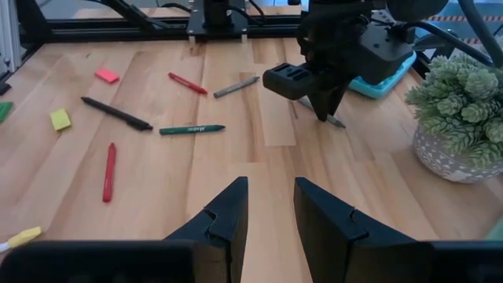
Please state the horizontal and vertical adjustment that aligns the gripper's axis with the potted plant. No need to be exact. Answer: Right: 185 mm and up: 11 mm
How much should the hand move in the plane perpendicular to the gripper's axis to point right at the grey crayon seen at (250, 81)? No need to be exact. Answer: Left: 12 mm and up: 2 mm
For a straight-on approach to the red crayon seen at (175, 77), what lateral and vertical repositioning does the gripper need first? No need to be exact. Answer: Left: 138 mm and up: 8 mm
the green pen seen at (208, 128) less than 460 mm from the end effector fingertips Answer: Yes
How much farther forward along the gripper's pointing direction is the potted plant than the fingertips? No need to be exact. Answer: ~144 mm
